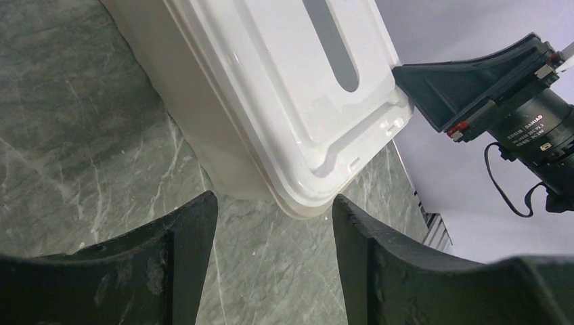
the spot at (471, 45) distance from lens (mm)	484
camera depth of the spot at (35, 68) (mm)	240
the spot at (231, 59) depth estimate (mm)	183
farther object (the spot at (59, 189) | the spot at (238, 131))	spot at (59, 189)
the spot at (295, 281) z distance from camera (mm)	383
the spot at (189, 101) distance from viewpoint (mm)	249
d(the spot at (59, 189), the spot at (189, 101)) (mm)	129
